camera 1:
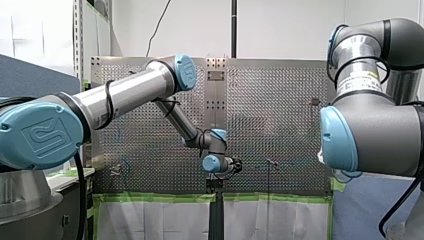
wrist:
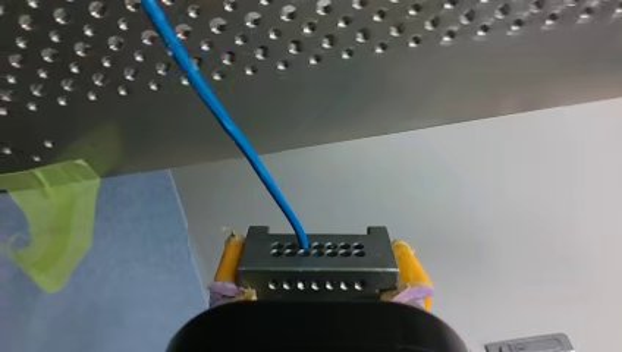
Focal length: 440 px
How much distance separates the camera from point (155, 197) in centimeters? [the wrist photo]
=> Looks like 48.9 cm.
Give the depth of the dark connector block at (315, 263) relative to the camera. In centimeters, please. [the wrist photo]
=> I'd say 11.3 cm.
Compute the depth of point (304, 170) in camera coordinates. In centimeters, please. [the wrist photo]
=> Depth: 58.3 cm.
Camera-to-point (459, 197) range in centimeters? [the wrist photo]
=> Estimated at 59.6 cm.
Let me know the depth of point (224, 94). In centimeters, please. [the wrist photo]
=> Close to 28.1 cm.
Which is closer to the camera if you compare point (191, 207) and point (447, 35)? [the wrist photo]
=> That would be point (447, 35).
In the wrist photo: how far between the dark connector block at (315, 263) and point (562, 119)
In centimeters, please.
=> Approximately 52.4 cm.
